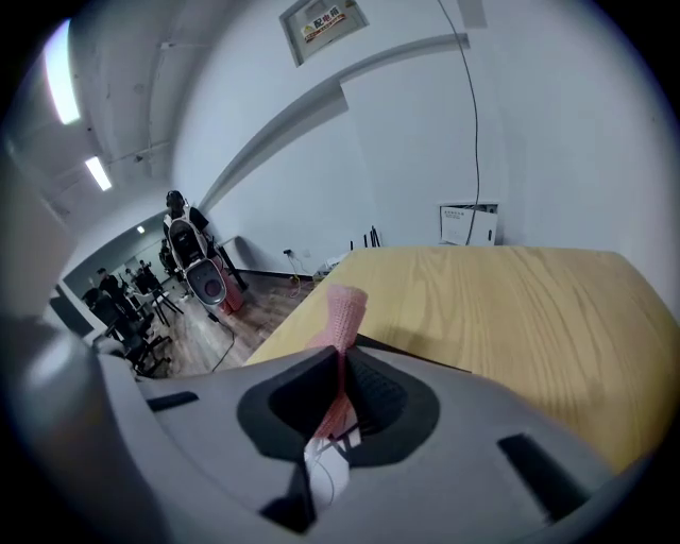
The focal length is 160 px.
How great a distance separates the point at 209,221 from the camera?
95.77 inches

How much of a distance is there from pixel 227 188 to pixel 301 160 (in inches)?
50.63

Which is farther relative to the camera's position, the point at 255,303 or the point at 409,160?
the point at 255,303

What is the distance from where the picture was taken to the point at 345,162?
863 mm

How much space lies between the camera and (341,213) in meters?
1.074

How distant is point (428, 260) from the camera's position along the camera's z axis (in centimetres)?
24.2

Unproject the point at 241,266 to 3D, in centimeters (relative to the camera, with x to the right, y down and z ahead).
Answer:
(-178.3, -4.4, 260.2)

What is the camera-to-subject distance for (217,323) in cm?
158.1

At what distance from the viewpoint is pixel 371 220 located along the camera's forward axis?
989 millimetres

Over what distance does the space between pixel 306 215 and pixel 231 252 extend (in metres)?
2.127

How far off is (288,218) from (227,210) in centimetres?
124.8

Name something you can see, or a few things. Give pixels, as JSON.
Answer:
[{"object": "wall notice", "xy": [323, 24]}]

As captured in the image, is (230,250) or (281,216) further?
(230,250)

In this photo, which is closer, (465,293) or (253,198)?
(465,293)

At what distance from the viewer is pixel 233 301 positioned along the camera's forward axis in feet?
5.399

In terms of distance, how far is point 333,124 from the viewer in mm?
764

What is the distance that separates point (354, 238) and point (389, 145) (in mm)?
637

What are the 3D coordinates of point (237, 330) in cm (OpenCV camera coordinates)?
(-103.3, 62.3, 137.3)
